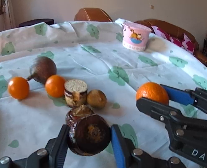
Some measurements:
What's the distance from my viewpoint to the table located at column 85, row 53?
The depth is 31.4 centimeters.

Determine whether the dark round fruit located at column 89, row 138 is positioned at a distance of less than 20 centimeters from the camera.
Yes.

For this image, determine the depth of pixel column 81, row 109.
14.4 centimeters, roughly.

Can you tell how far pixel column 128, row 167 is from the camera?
6.4 centimeters or so.

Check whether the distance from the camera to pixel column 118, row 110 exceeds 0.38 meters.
No.

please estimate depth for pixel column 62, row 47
Looks like 33.8 centimeters.

